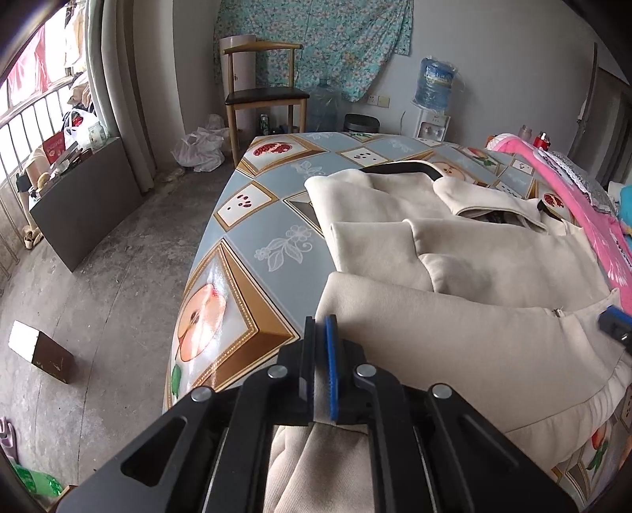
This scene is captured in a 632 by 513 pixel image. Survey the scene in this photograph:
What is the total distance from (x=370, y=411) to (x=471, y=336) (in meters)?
0.101

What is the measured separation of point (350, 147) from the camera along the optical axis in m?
0.373

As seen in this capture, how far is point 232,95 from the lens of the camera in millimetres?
972

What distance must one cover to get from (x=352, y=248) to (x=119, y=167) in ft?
4.162

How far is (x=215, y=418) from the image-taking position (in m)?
0.064

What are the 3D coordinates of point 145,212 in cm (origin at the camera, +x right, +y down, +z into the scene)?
(-87.9, -27.4, 100.2)

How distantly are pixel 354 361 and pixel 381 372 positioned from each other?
0.016m

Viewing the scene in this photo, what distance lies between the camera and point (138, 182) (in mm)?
1016

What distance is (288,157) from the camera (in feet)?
1.093

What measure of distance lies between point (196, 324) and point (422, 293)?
0.170 metres

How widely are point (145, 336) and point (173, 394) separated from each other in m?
0.648

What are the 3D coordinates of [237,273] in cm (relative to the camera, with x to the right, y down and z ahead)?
(-6.6, 0.7, 19.7)

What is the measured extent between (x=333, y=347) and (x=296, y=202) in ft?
0.625

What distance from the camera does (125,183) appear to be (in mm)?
897

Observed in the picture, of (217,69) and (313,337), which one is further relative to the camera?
(217,69)

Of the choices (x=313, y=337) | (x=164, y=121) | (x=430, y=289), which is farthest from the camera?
(x=164, y=121)

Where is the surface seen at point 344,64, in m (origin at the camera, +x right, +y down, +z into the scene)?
(0.200, -1.429, 1.285)

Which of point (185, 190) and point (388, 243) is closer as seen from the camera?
point (388, 243)

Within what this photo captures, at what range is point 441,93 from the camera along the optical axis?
1.225 meters

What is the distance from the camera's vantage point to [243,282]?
0.622 ft

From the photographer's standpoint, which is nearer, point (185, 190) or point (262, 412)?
point (262, 412)

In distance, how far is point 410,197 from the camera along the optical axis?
0.866 feet

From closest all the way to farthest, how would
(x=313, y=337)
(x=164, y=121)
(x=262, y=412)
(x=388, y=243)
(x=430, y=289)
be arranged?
(x=262, y=412) < (x=313, y=337) < (x=430, y=289) < (x=388, y=243) < (x=164, y=121)
